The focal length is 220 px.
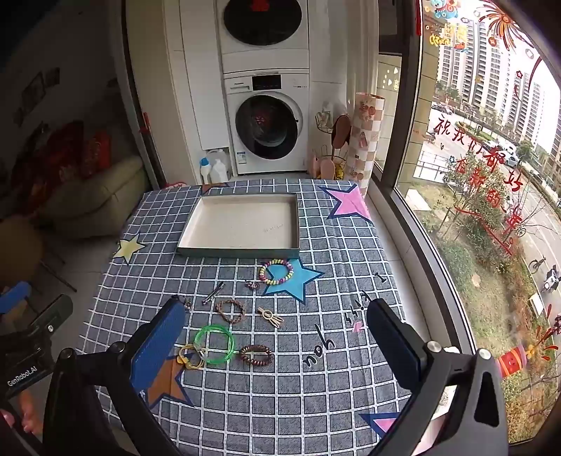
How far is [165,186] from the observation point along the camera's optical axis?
1.36 meters

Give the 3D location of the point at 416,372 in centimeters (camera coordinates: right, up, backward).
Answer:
(5.4, -5.1, -5.7)

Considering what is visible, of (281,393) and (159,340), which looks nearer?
(159,340)

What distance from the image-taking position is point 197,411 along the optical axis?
268 millimetres

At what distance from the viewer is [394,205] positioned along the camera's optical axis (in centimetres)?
122.2

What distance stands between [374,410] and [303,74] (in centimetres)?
168.1

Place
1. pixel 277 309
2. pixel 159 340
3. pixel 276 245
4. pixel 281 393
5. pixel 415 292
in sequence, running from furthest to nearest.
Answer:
1. pixel 415 292
2. pixel 276 245
3. pixel 277 309
4. pixel 281 393
5. pixel 159 340

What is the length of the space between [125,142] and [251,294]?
5.402ft

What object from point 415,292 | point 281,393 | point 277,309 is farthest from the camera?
point 415,292

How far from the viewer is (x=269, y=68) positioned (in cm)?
111.4

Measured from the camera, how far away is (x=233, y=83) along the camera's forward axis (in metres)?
1.19

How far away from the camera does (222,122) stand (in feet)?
4.71

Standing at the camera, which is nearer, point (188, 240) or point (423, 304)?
point (188, 240)

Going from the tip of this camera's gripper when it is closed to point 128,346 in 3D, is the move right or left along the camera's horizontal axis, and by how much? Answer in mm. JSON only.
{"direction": "left", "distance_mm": 60}

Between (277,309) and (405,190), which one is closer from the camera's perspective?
(277,309)

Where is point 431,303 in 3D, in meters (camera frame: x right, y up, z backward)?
(0.792, -0.325, -0.843)

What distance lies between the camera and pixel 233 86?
1207 mm

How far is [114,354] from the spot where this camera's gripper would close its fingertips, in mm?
96

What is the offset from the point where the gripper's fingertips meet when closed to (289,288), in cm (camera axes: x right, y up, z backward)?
(2.9, -6.5, -30.9)

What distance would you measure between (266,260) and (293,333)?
0.18 metres

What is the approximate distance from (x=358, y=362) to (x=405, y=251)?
1.03m

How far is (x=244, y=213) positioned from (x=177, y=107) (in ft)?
3.25

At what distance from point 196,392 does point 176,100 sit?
1397mm

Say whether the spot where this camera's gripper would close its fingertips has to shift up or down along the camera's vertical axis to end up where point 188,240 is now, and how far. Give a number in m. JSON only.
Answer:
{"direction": "up", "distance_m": 0.033}

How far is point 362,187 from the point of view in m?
1.30

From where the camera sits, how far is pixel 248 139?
1491 millimetres

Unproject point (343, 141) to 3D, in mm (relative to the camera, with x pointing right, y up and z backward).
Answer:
(456, 645, -1268)
